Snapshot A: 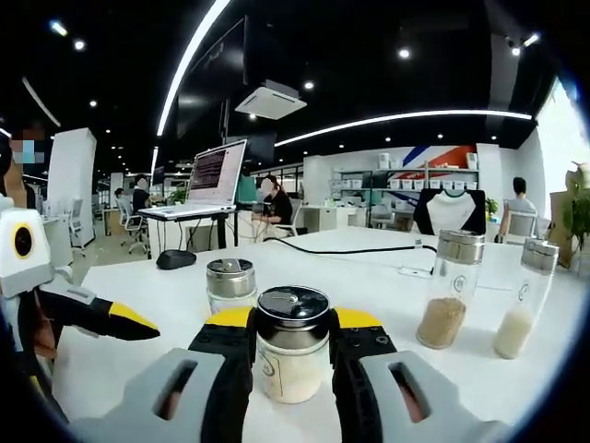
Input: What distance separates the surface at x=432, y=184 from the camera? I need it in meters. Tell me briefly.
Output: The camera is 3.75 meters from the surface at x=432, y=184.
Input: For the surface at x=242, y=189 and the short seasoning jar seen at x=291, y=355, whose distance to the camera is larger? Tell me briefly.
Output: The farther one is the surface at x=242, y=189.
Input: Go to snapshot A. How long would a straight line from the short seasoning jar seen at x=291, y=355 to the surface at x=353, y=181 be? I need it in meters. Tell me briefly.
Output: I'd say 5.58 meters.
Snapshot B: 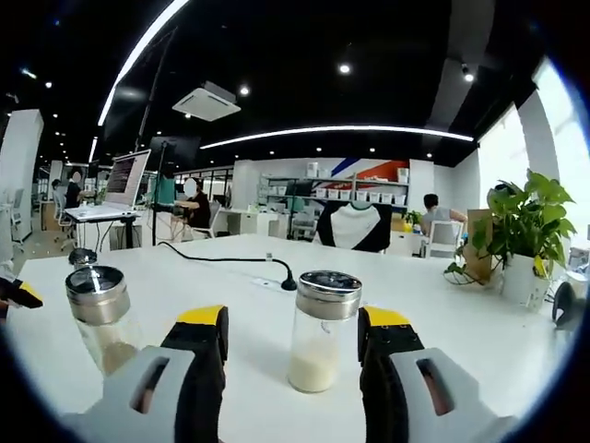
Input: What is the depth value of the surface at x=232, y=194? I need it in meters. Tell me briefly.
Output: Somewhere near 5.51 meters.
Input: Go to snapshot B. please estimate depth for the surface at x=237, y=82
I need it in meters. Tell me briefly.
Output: The depth is 2.56 meters.
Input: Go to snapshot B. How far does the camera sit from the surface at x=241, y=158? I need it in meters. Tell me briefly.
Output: Close to 5.78 meters.
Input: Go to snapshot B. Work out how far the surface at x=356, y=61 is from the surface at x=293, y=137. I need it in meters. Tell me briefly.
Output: About 3.23 meters, straight-line.
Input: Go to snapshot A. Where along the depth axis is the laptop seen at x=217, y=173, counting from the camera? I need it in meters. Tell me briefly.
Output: The laptop seen at x=217, y=173 sits about 0.69 meters away.
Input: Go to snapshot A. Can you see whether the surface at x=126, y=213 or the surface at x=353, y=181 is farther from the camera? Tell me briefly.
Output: It's the surface at x=353, y=181.
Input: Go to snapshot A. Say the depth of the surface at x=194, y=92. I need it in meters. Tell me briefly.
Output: Close to 0.64 meters.
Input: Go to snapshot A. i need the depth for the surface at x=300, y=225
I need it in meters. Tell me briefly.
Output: The surface at x=300, y=225 sits about 4.43 meters away.
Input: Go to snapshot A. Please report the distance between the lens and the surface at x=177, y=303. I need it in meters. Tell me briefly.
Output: 0.23 meters, roughly.
